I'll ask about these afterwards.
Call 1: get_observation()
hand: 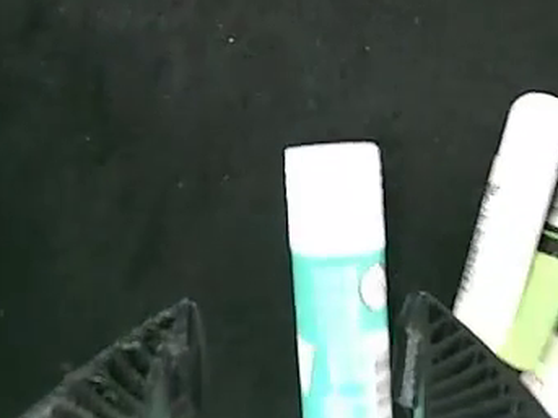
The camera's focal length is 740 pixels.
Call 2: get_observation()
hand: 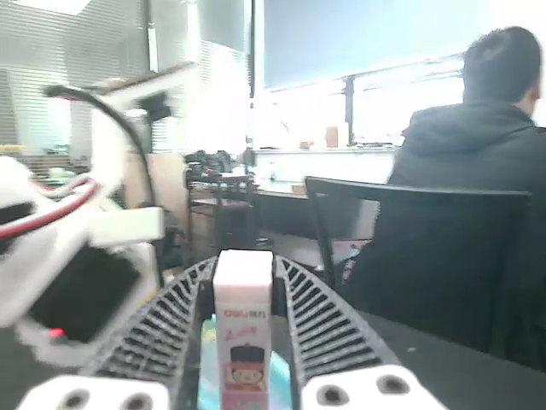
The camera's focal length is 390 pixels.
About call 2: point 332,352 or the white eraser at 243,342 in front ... point 332,352
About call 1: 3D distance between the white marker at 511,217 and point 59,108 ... 10.3 centimetres
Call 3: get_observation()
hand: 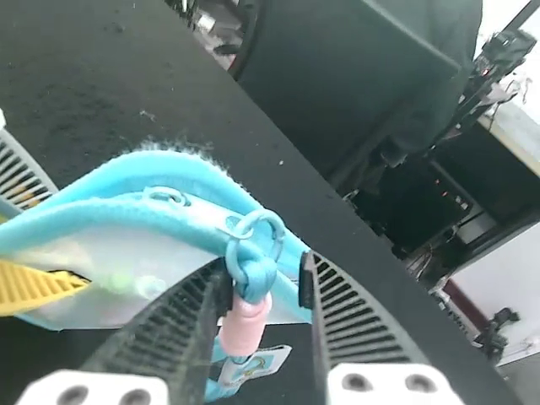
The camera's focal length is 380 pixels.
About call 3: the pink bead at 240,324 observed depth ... 13.7 centimetres
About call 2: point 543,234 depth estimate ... 55.9 centimetres
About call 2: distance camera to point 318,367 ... 8.2 centimetres
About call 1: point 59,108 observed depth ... 16.6 centimetres
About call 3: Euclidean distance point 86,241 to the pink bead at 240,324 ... 6.2 centimetres
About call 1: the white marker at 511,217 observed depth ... 16.1 centimetres
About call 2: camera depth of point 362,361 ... 8.2 centimetres
